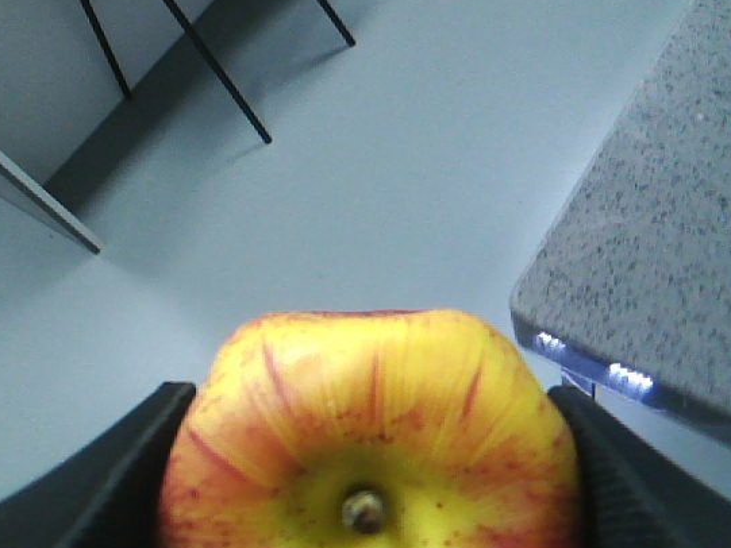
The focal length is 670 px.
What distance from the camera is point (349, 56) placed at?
1.713 meters

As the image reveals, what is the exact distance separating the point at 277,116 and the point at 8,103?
636mm

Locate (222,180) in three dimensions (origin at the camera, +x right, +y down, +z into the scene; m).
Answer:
(-0.347, -0.229, 1.622)

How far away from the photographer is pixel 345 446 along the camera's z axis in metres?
0.098

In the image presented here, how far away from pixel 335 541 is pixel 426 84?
1.585 m

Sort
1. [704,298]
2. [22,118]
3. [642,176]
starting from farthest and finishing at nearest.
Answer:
[22,118] → [642,176] → [704,298]

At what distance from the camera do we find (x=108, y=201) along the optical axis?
5.548 feet

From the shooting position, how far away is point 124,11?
1.756 meters

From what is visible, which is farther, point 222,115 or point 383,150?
point 222,115

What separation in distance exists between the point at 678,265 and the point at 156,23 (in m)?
1.843

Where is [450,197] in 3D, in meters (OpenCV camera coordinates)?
(0.182, -0.164, 1.418)

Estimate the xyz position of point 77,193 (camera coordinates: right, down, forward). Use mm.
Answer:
(-741, -208, 1737)

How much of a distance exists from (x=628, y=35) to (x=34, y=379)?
1522 millimetres

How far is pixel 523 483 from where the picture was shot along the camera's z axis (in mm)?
96

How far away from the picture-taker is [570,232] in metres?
0.326

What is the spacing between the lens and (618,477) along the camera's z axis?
0.276 feet

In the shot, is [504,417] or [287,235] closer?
[504,417]

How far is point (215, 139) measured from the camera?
1699mm

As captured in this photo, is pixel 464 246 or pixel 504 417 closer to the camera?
pixel 504 417

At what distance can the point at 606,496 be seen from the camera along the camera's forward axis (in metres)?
0.087

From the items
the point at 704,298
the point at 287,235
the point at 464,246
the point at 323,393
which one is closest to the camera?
the point at 323,393

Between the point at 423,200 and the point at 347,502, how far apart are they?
4.449ft

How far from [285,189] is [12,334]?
70.7 centimetres
